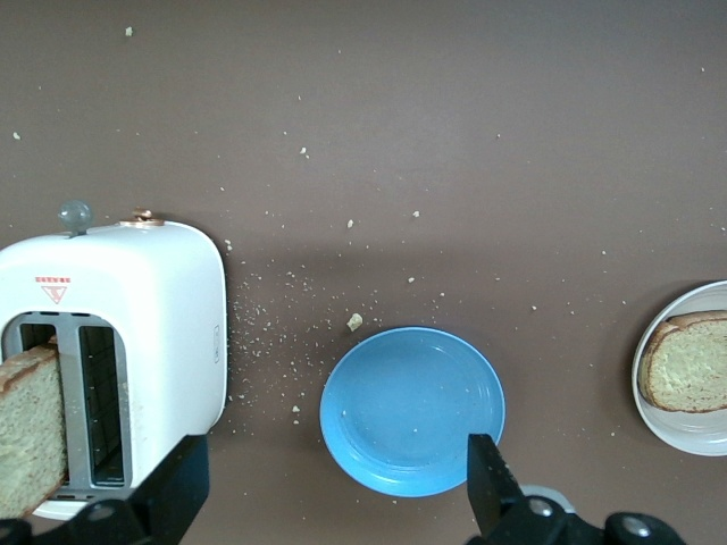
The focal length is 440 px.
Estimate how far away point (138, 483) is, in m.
0.33
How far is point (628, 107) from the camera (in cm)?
43.5
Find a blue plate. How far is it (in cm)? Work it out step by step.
Location: (404, 400)
Edge pixels: (353, 478), (467, 344)
Span in pixels = √((467 - 353)² + (478 - 344)²) = 176 px
Physical span ≈ 19.6 cm
Distance = focal length × physical span / span in pixels = 440 × 19.6 / 176 = 49.0 cm
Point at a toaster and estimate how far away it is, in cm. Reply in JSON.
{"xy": [127, 294], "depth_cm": 30.5}
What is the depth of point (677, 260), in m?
0.47
